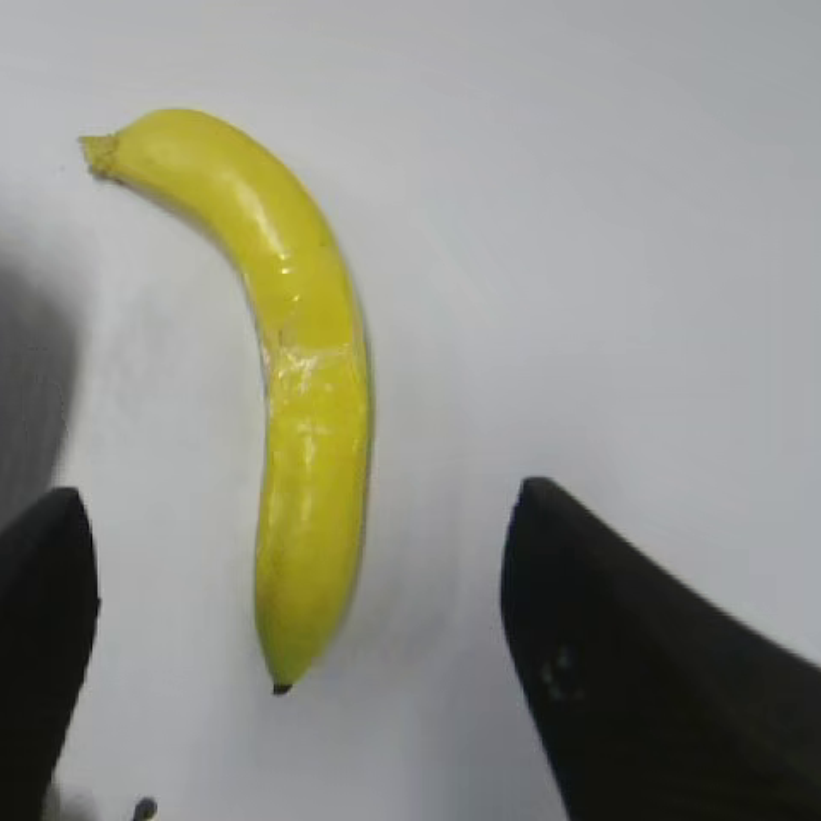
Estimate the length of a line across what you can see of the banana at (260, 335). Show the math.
Physical size ≈ 14.7 cm
Opposite edges: (179, 109), (353, 596)
Apparent size = sqrt((353 - 179)^2 + (596 - 109)^2) = 517 px
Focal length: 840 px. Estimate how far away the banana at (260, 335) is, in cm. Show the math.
Distance = focal length * physical size / apparent size = 840 * 14.7 / 517 = 23.9 cm
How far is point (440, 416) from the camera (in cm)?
26.6
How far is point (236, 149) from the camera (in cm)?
23.7
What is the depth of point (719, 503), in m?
0.275
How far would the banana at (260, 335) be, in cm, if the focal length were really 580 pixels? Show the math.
Distance = focal length * physical size / apparent size = 580 * 14.7 / 517 = 16.5 cm
